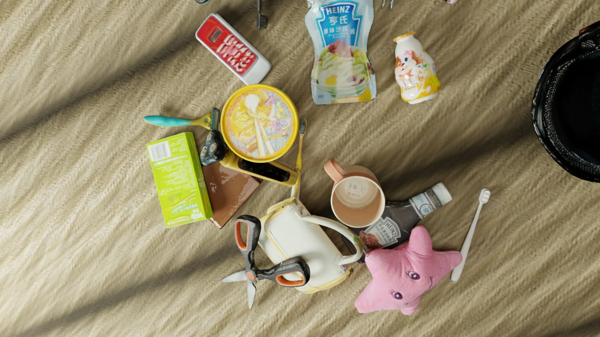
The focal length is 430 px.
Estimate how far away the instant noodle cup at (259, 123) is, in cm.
69.6
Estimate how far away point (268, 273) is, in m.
0.74
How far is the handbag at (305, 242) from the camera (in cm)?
71.2
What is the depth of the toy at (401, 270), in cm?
73.6
